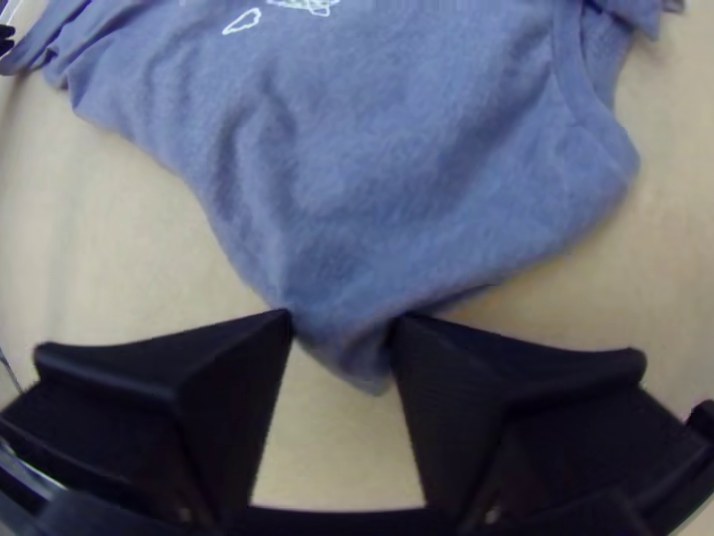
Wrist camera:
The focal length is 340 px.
Let me know the depth of pixel (99, 216). (in millimetres) Reply in plain English.
=> Maybe 161 mm.
Is pixel (450, 400) more distant from the camera than 80 mm?
=> no
Estimate the camera's range to pixel (291, 236). (in millimetres) Reply in plain English.
=> 112 mm.
How much is the distance from pixel (544, 95) to pixel (368, 344), in millimetres? Reply in plain English.
=> About 114 mm apart.
Camera-to-pixel (544, 95) range, in millimetres? Reply in plain English.
=> I'd say 104 mm.
